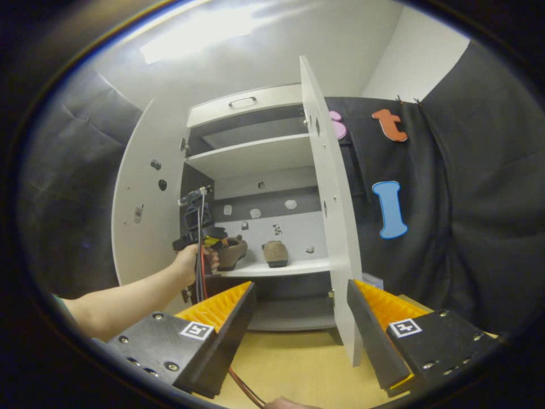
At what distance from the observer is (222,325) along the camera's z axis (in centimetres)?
8.0

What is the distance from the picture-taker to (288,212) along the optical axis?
0.799m

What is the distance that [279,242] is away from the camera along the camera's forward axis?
1.874 ft

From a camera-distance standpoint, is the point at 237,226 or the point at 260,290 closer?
the point at 260,290

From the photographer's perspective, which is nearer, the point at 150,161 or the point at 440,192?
the point at 150,161

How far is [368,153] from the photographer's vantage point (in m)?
0.828

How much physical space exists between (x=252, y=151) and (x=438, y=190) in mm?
997

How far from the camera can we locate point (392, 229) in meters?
0.750

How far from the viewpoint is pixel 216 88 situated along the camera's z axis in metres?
1.615

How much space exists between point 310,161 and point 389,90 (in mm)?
1482

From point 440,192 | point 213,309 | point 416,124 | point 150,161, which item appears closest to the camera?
point 213,309

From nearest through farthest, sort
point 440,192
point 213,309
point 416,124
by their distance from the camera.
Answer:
point 213,309 → point 440,192 → point 416,124

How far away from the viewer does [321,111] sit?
0.852 feet

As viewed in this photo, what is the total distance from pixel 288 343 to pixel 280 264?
1.068ft

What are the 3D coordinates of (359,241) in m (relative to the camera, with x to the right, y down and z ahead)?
(0.411, 0.200, 0.778)

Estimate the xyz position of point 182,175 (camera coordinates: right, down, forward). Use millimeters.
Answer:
(-347, -123, 629)

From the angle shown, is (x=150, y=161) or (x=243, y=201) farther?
(x=243, y=201)

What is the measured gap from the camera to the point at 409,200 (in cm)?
74.9

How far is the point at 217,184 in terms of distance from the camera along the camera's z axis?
90.0 centimetres

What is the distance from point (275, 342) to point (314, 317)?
0.189 m

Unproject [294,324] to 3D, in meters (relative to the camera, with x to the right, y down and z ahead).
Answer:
(0.046, 0.384, 0.407)

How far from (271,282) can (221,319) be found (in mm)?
680

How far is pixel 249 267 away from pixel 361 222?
563mm
